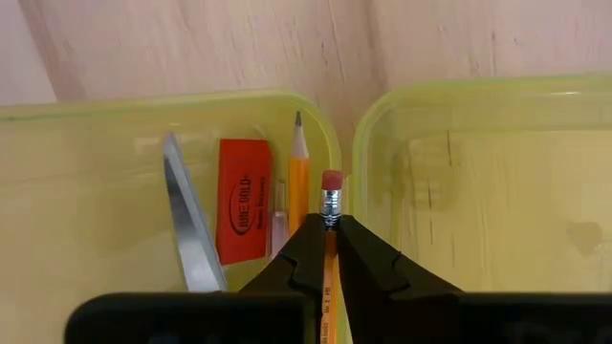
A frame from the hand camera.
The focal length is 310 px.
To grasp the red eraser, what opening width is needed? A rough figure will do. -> approx. 2 centimetres
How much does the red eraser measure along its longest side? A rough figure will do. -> approx. 5 centimetres
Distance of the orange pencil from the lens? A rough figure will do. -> approx. 10 centimetres
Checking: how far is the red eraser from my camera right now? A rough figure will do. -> approx. 13 centimetres
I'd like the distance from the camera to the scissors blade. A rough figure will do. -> approx. 13 centimetres
